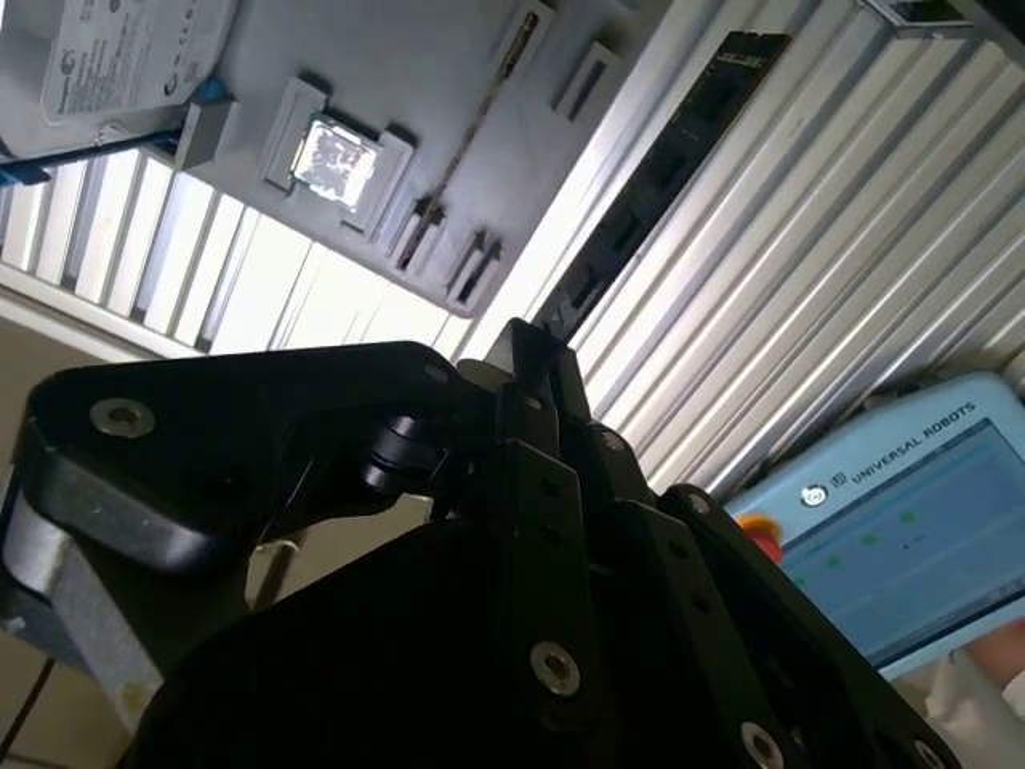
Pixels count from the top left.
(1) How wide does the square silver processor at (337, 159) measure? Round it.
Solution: about 4cm
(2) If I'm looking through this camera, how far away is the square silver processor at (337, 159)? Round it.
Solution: about 31cm
